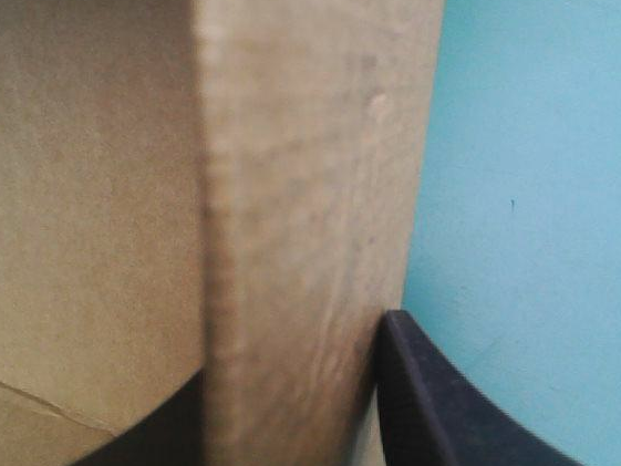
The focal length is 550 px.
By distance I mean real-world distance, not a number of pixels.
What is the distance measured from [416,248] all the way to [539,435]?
12.9 cm

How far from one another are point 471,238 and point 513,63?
0.430 feet

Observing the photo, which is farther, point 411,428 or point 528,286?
point 528,286

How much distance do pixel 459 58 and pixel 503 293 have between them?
172 millimetres

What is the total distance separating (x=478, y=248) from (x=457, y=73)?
12.9 cm

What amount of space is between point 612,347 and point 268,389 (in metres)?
0.31

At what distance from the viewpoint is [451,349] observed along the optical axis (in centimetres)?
34.0

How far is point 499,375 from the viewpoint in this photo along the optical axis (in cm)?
33.0

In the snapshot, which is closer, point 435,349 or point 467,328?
point 435,349

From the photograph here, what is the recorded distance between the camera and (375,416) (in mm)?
133

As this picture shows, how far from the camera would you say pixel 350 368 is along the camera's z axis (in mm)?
102

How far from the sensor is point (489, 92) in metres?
0.38

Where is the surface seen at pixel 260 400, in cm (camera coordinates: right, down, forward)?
(-0.6, 2.0, 6.7)

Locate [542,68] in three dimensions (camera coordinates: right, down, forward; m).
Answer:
(0.161, -0.114, 0.373)

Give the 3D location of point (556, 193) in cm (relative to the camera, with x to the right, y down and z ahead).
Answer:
(15.8, -2.6, 35.0)

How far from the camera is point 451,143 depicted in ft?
1.23

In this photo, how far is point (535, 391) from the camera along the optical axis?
0.32m

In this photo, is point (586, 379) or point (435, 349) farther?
point (586, 379)

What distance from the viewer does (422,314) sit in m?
0.35

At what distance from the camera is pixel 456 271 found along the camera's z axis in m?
0.35

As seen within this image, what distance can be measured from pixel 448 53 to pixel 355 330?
0.34 m
